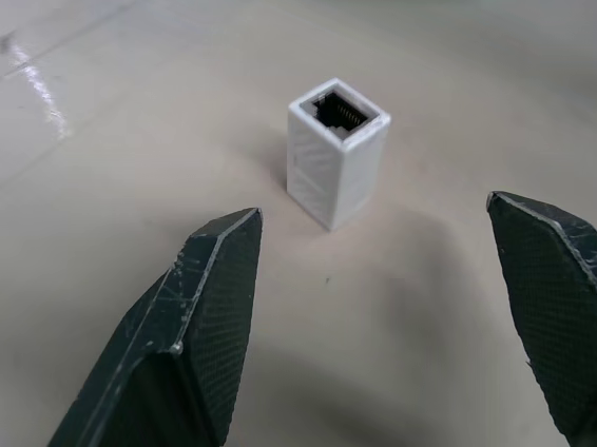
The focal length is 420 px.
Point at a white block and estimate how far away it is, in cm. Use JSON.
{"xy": [339, 128], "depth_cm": 10.1}
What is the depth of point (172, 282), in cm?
6.6
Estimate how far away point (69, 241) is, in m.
0.11
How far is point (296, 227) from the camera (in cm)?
11.7
